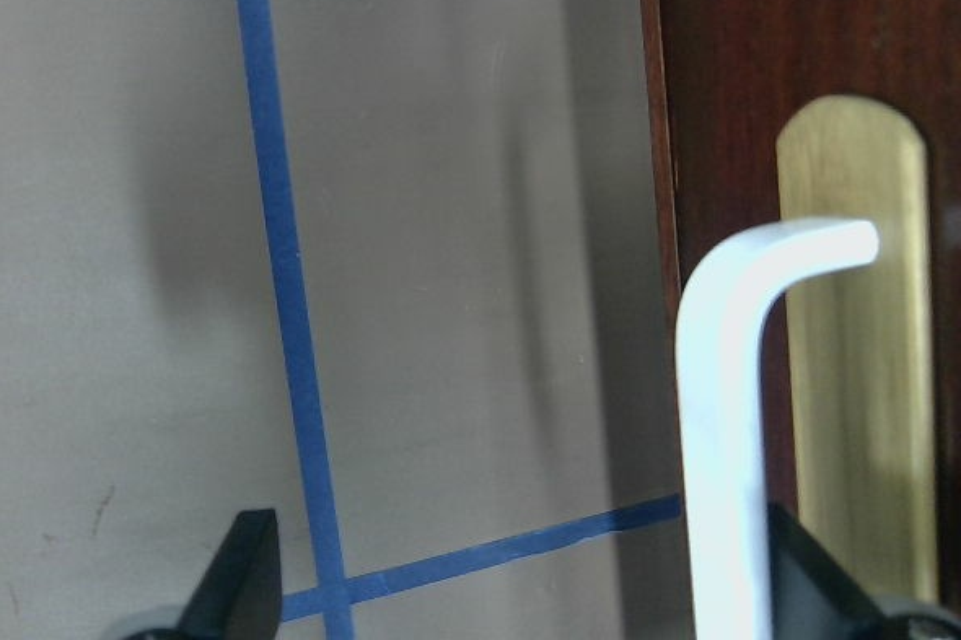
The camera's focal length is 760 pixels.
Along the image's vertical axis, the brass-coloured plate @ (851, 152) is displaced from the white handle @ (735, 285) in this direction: up.
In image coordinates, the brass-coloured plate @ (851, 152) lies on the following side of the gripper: right.
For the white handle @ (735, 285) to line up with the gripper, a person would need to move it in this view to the left.
